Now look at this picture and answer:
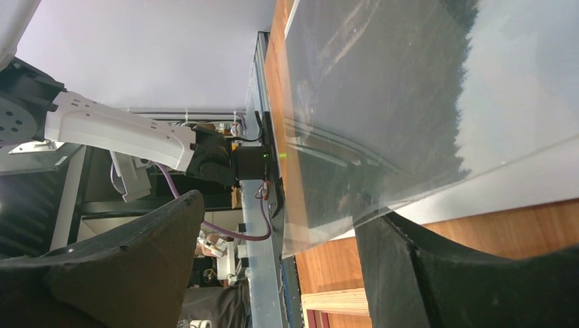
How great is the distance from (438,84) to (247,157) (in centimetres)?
40.3

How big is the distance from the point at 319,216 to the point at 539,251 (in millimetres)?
214

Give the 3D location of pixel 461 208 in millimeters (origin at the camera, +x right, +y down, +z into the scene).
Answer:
(81, 22, 135)

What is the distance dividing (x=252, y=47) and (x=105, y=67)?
0.352 metres

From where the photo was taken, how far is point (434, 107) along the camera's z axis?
149mm

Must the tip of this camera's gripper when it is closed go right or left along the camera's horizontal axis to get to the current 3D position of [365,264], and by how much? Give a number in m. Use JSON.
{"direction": "right", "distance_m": 0.038}

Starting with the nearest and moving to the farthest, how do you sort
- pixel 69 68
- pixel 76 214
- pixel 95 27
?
pixel 95 27 → pixel 69 68 → pixel 76 214

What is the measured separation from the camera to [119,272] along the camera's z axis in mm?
76

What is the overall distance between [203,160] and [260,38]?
12.98 inches

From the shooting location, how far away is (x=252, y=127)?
0.746m

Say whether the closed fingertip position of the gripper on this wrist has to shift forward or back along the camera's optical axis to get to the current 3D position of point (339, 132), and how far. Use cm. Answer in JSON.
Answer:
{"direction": "forward", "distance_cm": 11.1}

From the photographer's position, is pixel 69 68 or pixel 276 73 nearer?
pixel 276 73

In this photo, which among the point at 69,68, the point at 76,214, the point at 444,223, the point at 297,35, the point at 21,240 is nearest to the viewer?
the point at 444,223

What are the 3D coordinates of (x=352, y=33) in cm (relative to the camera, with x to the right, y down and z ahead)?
(5.2, -10.1, 22.9)

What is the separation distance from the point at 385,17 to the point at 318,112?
132 millimetres

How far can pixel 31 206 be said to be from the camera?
327.0 centimetres

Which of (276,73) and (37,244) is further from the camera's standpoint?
(37,244)

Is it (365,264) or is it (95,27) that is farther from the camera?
(95,27)

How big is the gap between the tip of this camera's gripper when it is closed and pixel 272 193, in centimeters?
37.6

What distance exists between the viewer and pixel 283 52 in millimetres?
449

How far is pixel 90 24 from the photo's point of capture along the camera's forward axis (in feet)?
1.942

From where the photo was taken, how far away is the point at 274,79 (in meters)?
0.519

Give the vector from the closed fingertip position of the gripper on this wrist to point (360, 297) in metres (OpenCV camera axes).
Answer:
(0.055, 0.073, 0.046)

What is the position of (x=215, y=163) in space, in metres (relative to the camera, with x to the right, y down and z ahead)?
(-0.118, 0.002, 0.486)

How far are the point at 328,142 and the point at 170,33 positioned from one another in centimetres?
52.7

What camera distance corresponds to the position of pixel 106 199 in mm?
3962

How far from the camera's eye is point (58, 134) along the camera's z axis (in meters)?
0.399
